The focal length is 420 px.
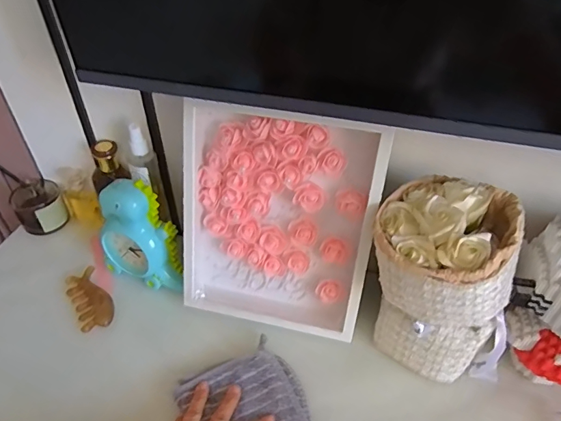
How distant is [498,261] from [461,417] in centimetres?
21.1

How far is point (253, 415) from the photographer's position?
0.445m

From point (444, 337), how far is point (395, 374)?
0.092m

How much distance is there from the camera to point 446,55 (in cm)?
79.1

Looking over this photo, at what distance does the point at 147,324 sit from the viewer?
535mm

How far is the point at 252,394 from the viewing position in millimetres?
464

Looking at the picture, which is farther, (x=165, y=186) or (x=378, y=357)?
(x=165, y=186)

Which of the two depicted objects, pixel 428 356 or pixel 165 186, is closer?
pixel 428 356

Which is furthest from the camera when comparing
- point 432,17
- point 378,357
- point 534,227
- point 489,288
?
point 432,17

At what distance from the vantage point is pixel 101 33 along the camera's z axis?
2.328 feet

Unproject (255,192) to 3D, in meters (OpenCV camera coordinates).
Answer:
(-0.029, -0.021, 0.486)

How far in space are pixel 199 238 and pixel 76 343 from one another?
0.195 meters

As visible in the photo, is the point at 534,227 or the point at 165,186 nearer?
the point at 534,227

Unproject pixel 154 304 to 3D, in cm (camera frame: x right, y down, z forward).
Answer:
(-16.8, 12.5, 55.5)

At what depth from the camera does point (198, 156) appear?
0.492 m

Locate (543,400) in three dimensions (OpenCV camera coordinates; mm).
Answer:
(298, 214, 475)

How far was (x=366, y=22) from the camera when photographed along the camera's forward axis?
76.0cm

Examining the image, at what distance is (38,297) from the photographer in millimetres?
555

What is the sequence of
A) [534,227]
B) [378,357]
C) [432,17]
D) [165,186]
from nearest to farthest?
[534,227], [378,357], [165,186], [432,17]

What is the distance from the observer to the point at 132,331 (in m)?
0.528

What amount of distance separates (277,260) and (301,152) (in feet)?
0.456

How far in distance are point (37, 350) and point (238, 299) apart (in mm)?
251

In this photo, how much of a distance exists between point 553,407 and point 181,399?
41.1 centimetres
